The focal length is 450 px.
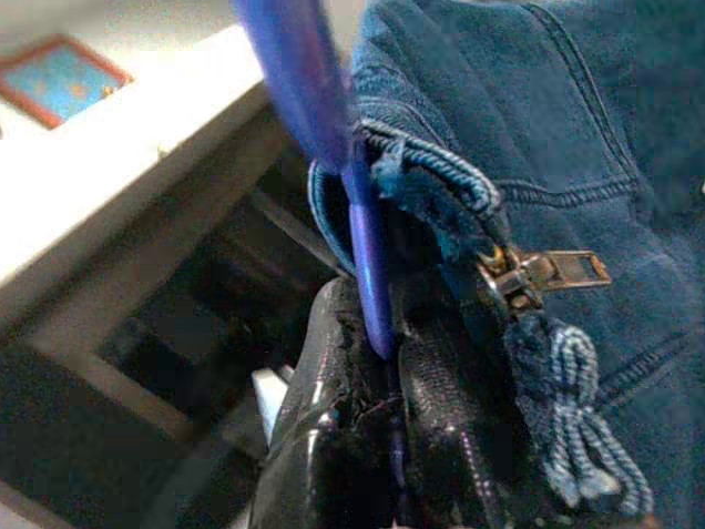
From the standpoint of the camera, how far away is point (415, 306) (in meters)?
0.069

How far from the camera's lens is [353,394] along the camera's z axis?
0.203ft

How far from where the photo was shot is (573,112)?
0.190 metres

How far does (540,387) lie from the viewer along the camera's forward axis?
71 mm

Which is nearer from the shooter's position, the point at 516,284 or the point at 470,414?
the point at 470,414

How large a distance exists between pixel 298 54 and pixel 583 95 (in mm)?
168

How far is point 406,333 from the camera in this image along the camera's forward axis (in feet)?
0.220

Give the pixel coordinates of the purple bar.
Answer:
(364,252)

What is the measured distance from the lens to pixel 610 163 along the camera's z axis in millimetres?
189

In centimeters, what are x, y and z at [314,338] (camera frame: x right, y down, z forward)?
(-0.6, 1.2, 7.2)

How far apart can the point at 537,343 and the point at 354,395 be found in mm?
32

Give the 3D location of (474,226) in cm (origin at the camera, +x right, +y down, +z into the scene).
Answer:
(2.1, -0.7, 7.8)

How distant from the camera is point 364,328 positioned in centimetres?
7.1

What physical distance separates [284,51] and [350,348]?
49mm

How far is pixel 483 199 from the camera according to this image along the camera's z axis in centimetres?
7.6

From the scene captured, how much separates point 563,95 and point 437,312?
0.537 feet
